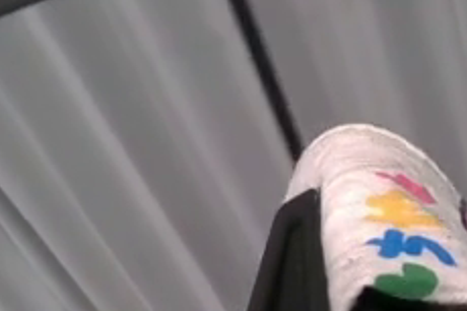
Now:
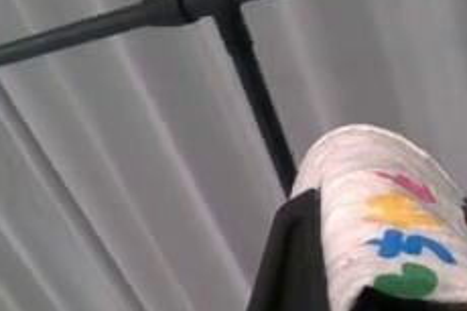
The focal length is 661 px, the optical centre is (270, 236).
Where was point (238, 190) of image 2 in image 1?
[172, 161]
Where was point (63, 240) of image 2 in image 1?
out of view
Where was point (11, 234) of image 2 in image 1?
out of view
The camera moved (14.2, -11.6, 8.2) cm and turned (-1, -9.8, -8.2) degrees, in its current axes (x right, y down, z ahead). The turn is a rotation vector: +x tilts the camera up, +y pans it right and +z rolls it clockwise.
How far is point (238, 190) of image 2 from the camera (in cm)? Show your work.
In image 1: (172, 161)
Lens distortion: small
Without the rotation = (172, 161) rotated by (1, 9.8, 8.2) degrees = (298, 145)
Disparity in x = 298 − 238 = 60 px
Pixels from centre = 298 − 270 = 28 px
Depth = (focal length × move right − pixels from centre × move ahead) / disparity = (661 × 14.2 − 28 × 8.2) / 60 = (9386.2 − 229.6) / 60 = 9156.6 / 60 = 152.6 cm
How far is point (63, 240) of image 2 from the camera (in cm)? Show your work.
In image 1: out of view, so can't triangulate
Depth by eye ≈ 187.6 cm
